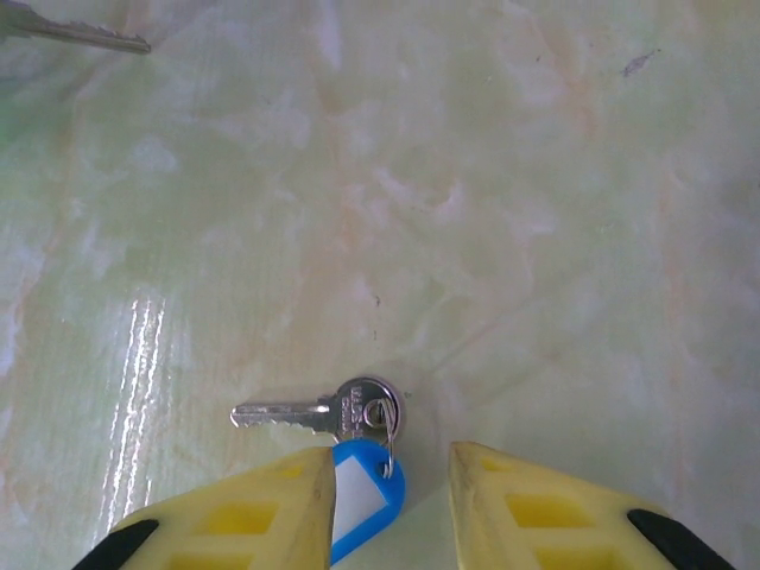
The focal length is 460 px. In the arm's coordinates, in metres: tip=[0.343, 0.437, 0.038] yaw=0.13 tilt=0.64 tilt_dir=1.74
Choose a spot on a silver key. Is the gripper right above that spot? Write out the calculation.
Silver key: pixel (349, 415)
Spot straight below the gripper: (393, 453)
Offset right in the picture ~ -0.010 m
Offset up in the picture ~ 0.008 m
Picture right, in the arm's axes = (cos(yaw), sin(yaw)) = (cos(0.13), sin(0.13)) = (0.992, 0.130)
Picture up, in the arm's axes = (-sin(yaw), cos(yaw)) = (-0.130, 0.992)
Move = offset right * picture right + offset up * picture up = -0.010 * (0.992, 0.130) + 0.008 * (-0.130, 0.992) = (-0.011, 0.007) m
New position = tip + move = (0.343, 0.437) + (-0.011, 0.007) = (0.332, 0.444) m
Distance to move = sqrt((-0.011)**2 + 0.007**2) = 0.013 m
Lined up (within 0.02 m)? 0.013 < 0.02, so yes
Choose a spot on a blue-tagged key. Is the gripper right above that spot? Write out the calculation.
Blue-tagged key: pixel (371, 483)
Spot straight below the gripper: (393, 453)
Offset right in the picture ~ -0.005 m
Offset up in the picture ~ -0.007 m
Picture right, in the arm's axes = (cos(yaw), sin(yaw)) = (cos(0.13), sin(0.13)) = (0.992, 0.130)
Picture up, in the arm's axes = (-sin(yaw), cos(yaw)) = (-0.130, 0.992)
Move = offset right * picture right + offset up * picture up = -0.005 * (0.992, 0.130) + (-0.007) * (-0.130, 0.992) = (-0.004, -0.008) m
New position = tip + move = (0.343, 0.437) + (-0.004, -0.008) = (0.339, 0.429) m
Distance to move = sqrt((-0.004)**2 + (-0.008)**2) = 0.009 m
Lined up (within 0.02 m)? 0.009 < 0.02, so yes
